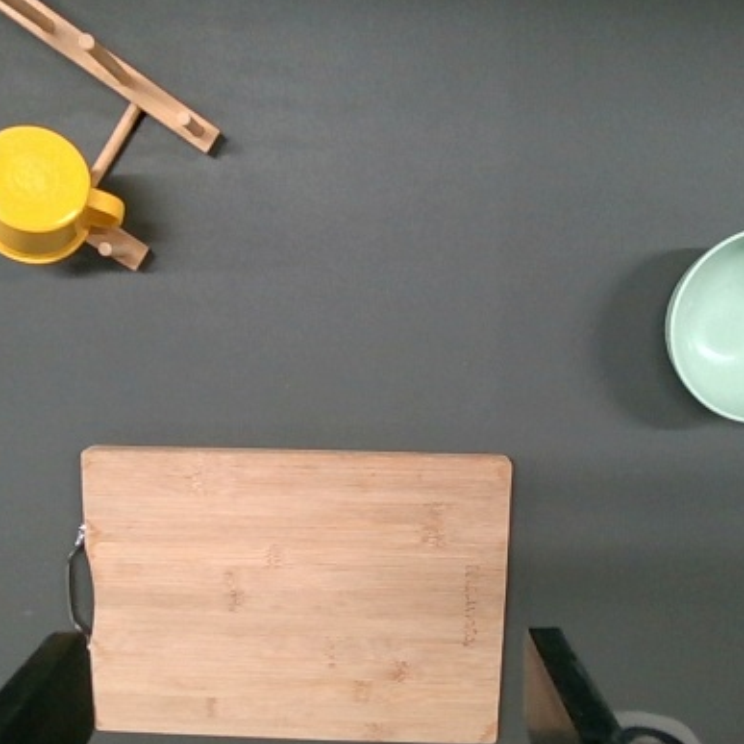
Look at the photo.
> How far in front of the tool tip does the wooden cutting board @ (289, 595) sit along the approach axis, ignoring sideways offset? Use cm. Leave out the unit.
41.8
> Relative to my fingertips, how far to the side is the wooden cutting board? Use cm.
4.5 to the left
